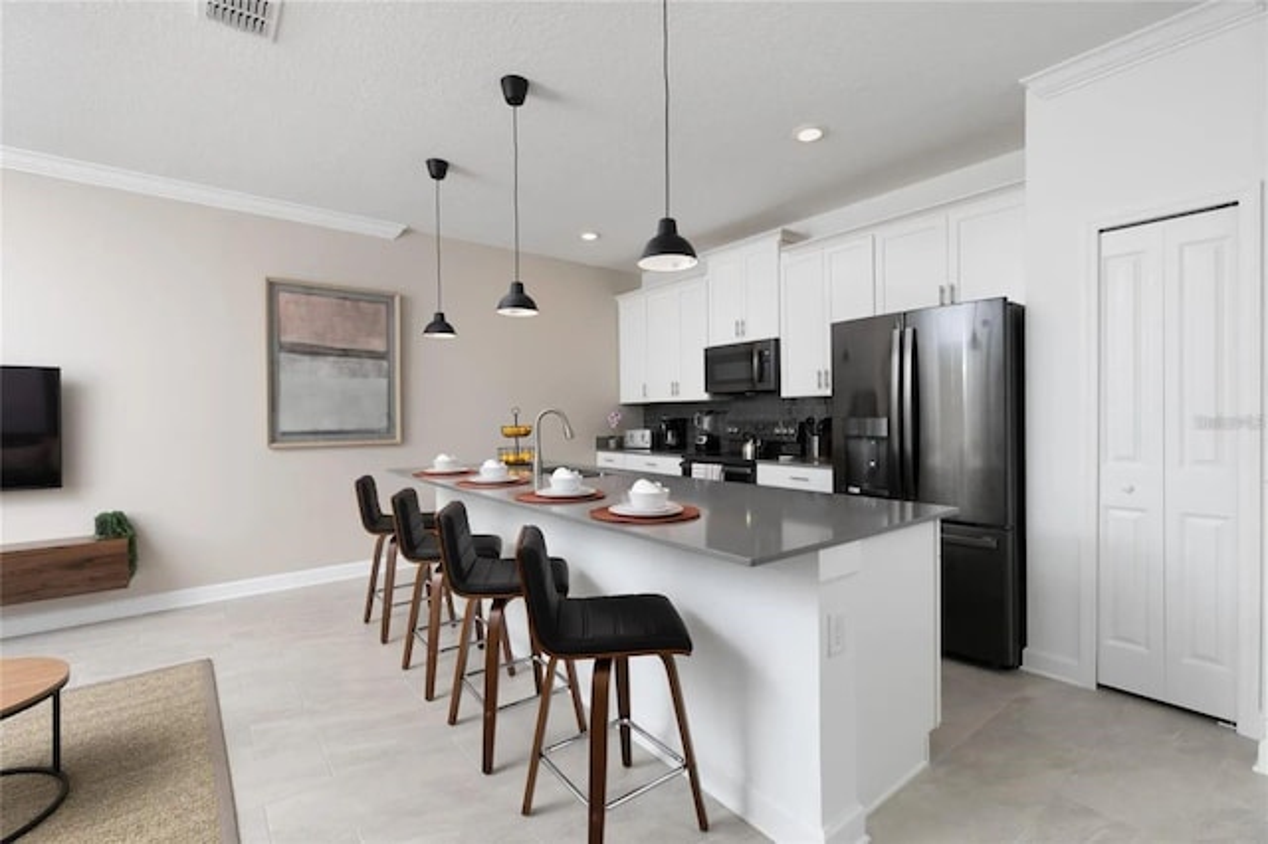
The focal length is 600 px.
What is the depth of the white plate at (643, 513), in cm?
192.7
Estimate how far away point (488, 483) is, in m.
2.91
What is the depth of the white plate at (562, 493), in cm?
240.4
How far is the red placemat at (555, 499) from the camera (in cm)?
236.4
